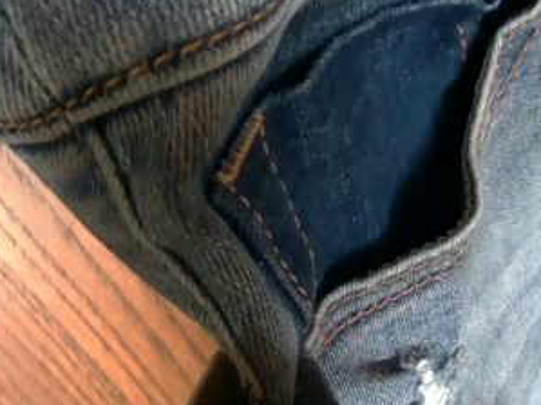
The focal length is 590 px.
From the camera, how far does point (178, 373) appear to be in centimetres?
19.4

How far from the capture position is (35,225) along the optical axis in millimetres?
156

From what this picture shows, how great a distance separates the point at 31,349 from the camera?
17.7 centimetres

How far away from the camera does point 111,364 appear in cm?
18.7

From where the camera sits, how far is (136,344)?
0.18 metres

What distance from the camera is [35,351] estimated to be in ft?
0.58

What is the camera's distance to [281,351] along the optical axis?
91 millimetres

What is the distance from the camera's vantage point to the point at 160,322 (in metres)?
0.18

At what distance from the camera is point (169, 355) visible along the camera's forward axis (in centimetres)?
19.0
